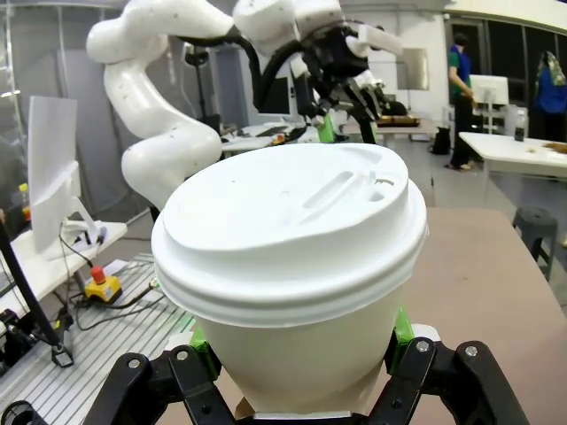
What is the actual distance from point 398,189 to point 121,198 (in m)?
4.20

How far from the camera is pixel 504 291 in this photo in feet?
1.44

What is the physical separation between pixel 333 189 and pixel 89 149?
3915 millimetres

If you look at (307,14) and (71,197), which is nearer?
(307,14)

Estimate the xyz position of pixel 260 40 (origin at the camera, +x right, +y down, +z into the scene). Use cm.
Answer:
(-4.1, -31.2, 50.1)

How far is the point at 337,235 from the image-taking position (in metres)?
0.07

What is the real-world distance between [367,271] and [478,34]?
5979mm

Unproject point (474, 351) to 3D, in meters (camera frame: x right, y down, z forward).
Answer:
(0.061, 0.042, 0.084)

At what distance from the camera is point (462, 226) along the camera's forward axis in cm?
66.1

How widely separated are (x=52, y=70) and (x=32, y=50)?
0.36 m

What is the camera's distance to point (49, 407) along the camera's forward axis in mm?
446

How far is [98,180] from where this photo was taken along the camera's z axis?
3.36m

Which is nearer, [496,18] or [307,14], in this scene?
[307,14]

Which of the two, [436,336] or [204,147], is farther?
[204,147]

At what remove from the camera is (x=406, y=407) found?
7.0 centimetres

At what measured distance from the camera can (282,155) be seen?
4.22 inches

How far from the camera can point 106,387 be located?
0.247ft
